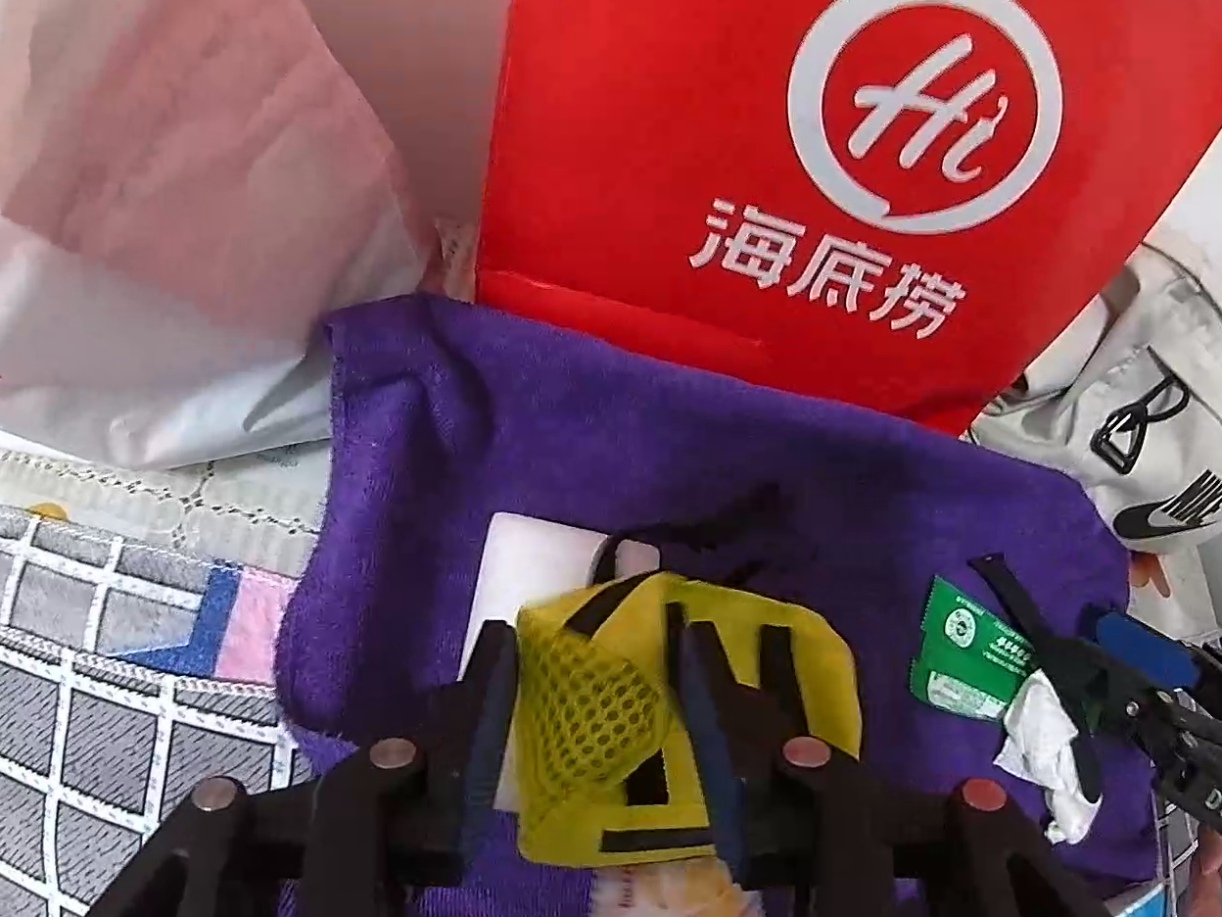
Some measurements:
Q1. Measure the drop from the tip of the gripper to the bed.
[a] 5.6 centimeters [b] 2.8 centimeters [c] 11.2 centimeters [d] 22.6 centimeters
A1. [a] 5.6 centimeters

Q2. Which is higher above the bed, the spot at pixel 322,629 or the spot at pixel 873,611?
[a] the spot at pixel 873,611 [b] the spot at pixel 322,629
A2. [b] the spot at pixel 322,629

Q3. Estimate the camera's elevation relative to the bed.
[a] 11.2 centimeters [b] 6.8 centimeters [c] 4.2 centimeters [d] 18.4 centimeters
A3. [d] 18.4 centimeters

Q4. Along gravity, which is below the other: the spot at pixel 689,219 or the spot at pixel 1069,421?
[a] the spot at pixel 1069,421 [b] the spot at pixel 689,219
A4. [a] the spot at pixel 1069,421

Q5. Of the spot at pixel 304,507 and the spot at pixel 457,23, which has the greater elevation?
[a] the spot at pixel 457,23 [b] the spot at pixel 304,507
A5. [a] the spot at pixel 457,23

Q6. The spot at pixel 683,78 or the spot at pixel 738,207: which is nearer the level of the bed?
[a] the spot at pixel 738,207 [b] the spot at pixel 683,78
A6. [a] the spot at pixel 738,207

